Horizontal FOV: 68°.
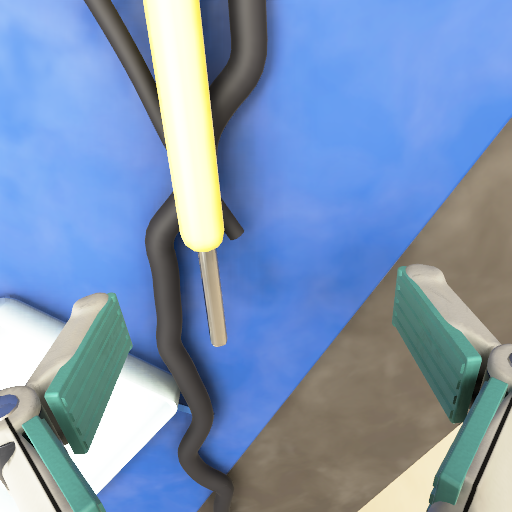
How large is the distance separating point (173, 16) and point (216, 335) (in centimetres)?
12.6

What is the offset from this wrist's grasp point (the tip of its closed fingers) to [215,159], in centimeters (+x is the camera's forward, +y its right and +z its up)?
(0.8, -1.6, 5.4)

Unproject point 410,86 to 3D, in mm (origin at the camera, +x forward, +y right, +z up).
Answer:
(161, 66, 72)

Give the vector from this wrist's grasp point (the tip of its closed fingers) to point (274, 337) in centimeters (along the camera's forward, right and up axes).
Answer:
(9.4, 1.0, -3.1)

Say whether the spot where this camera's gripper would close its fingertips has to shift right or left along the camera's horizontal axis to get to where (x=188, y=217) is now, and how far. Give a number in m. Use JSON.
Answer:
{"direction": "left", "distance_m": 0.027}

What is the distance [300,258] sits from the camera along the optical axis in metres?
0.20

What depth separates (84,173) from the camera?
176 mm

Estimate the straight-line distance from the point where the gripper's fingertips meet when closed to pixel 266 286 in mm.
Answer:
75

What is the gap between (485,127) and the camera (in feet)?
0.56

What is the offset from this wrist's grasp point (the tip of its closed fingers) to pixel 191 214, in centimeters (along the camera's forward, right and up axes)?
(1.0, -2.6, 3.4)

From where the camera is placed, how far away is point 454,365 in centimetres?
9.7

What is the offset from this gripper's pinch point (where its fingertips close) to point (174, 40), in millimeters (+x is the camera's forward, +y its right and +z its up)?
(-14, -27, 87)

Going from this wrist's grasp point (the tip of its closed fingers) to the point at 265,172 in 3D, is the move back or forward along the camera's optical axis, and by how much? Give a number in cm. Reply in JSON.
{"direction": "forward", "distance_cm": 4.3}

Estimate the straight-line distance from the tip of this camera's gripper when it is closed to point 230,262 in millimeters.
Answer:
70

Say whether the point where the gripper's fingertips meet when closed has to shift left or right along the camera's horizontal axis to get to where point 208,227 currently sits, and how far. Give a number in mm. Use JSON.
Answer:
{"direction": "left", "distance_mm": 20}

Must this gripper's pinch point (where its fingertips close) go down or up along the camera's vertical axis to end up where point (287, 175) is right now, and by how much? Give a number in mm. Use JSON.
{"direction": "up", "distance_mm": 56}

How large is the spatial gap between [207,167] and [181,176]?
0.033 feet

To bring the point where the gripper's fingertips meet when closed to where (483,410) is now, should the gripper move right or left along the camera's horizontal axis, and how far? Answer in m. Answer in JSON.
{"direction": "right", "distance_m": 0.046}

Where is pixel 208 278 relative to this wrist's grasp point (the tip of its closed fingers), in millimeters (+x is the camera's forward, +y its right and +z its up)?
(28, -21, 8)
